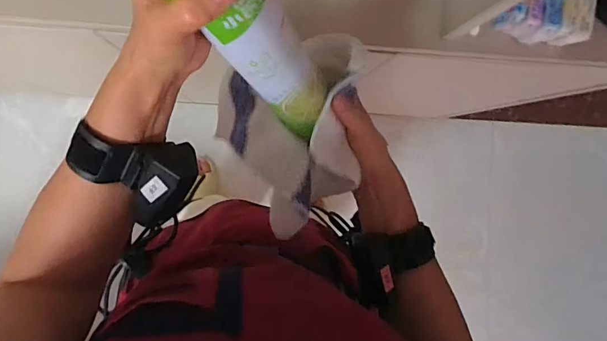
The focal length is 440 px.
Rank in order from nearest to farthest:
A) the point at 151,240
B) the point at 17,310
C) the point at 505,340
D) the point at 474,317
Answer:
the point at 17,310 < the point at 151,240 < the point at 474,317 < the point at 505,340

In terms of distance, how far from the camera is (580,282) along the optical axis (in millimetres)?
1761

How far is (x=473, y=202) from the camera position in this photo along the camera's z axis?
169.6 centimetres

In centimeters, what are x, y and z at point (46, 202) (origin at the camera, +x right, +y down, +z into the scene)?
(-19.3, 2.3, 33.5)

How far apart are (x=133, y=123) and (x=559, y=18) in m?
0.474

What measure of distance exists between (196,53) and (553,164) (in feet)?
6.210

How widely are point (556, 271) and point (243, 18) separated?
6.328 ft

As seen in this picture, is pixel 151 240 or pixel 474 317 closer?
pixel 151 240

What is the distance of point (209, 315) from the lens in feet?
0.991

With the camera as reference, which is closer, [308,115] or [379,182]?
[308,115]

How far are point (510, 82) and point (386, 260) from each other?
0.733m

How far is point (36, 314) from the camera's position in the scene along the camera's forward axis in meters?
0.327

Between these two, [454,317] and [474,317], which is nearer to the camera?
[454,317]

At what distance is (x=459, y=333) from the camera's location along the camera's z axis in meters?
0.450

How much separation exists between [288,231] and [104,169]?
7.51 inches

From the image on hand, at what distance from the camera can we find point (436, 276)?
1.503 ft

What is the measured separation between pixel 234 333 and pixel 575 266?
185.5cm

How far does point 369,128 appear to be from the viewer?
0.429m

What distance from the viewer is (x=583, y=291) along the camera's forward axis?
176.5 centimetres

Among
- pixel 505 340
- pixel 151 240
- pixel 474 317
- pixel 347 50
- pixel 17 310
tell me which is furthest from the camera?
pixel 505 340

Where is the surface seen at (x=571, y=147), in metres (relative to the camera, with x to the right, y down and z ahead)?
(1.084, -0.096, 1.782)

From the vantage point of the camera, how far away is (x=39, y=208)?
33.8 cm

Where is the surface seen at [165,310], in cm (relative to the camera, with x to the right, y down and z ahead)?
(-9.0, 9.0, 29.8)
